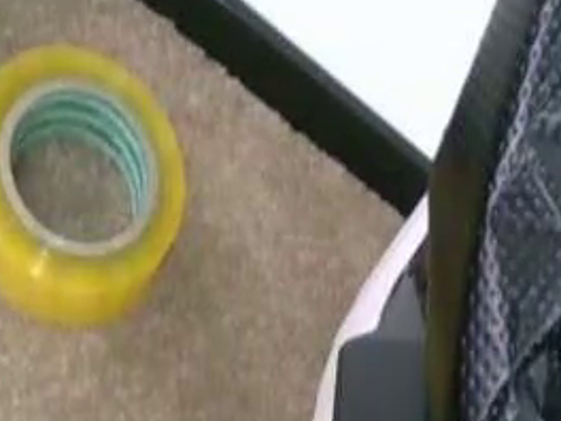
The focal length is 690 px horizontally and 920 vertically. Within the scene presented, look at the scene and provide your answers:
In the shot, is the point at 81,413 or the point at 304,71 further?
the point at 304,71

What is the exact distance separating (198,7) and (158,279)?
151 millimetres

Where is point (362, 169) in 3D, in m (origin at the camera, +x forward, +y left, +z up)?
(0.544, -0.065, 0.024)

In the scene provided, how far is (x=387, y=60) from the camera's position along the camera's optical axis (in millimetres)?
487

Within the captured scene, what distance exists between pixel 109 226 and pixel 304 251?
0.455 ft

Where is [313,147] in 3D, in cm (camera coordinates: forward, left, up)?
(54.7, -2.7, 3.6)

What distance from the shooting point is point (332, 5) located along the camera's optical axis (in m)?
0.48

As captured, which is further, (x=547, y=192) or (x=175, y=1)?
(x=175, y=1)

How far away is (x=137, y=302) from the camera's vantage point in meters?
0.45

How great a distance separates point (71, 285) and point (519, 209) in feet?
1.17

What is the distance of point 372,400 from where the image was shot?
0.11 metres

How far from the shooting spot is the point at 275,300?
1.616 feet

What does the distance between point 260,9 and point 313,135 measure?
0.08 metres

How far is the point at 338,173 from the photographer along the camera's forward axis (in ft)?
1.80

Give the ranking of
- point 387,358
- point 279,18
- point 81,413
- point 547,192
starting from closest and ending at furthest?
point 547,192, point 387,358, point 81,413, point 279,18

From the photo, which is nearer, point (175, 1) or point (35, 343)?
point (35, 343)

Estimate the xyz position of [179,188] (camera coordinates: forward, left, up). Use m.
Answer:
(0.447, 0.061, 0.009)

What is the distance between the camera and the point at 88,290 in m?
0.41

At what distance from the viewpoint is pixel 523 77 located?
81 millimetres

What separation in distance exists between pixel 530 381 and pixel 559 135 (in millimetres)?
23

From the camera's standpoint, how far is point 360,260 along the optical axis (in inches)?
20.81

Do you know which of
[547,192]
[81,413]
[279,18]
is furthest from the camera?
[279,18]
